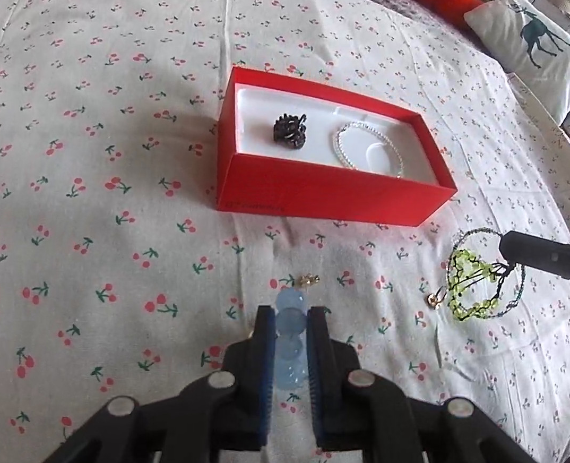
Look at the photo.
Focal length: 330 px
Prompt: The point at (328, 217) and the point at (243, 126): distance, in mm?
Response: Close to 91 mm.

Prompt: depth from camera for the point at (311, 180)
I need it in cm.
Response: Its depth is about 20.3 cm.

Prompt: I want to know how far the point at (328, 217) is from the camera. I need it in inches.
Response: It's roughly 9.6 in from the lens.

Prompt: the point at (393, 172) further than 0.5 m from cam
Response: No

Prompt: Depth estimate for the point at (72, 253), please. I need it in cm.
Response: The point at (72, 253) sits about 16.5 cm away.

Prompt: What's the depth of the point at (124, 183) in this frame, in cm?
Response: It's about 19.8 cm away.

